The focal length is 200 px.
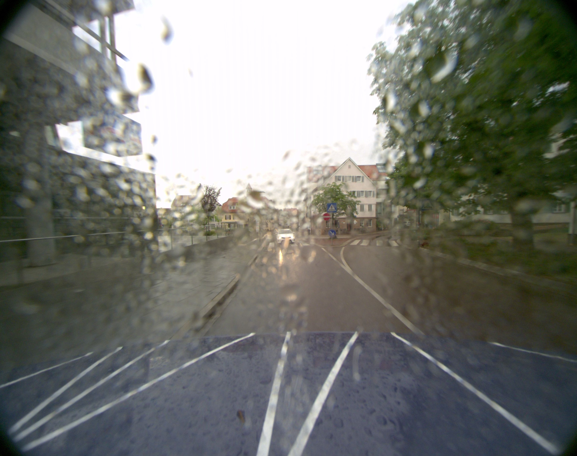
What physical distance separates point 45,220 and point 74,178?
10.8ft

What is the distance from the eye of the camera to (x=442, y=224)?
2728 cm

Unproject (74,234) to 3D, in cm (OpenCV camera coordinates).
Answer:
(-854, 16, 803)

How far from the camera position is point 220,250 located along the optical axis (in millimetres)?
13060

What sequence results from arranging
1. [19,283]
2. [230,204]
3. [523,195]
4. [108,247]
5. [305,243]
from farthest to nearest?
[230,204], [305,243], [108,247], [523,195], [19,283]

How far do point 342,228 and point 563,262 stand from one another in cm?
3061

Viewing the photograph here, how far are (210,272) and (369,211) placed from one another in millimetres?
34852

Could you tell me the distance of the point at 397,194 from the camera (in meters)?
22.9

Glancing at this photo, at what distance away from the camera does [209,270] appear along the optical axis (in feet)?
25.3

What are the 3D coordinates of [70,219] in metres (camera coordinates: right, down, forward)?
(-8.56, -0.42, 7.92)

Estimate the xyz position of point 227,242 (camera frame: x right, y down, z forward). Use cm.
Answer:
(-460, 88, 1491)

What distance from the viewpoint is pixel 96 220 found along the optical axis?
8.69 m

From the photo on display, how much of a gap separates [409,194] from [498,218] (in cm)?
932

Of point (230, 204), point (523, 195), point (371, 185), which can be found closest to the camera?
point (523, 195)

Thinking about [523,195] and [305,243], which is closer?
[523,195]

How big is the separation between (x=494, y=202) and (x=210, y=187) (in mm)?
22489

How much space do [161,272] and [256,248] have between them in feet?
30.9

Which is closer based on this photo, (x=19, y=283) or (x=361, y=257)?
(x=19, y=283)

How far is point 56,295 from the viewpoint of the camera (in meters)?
4.36

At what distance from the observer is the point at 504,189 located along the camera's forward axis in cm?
786

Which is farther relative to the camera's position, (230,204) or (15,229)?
(230,204)

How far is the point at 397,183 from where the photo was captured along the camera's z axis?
69.5 feet

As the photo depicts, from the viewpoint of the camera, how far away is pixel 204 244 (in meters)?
11.7
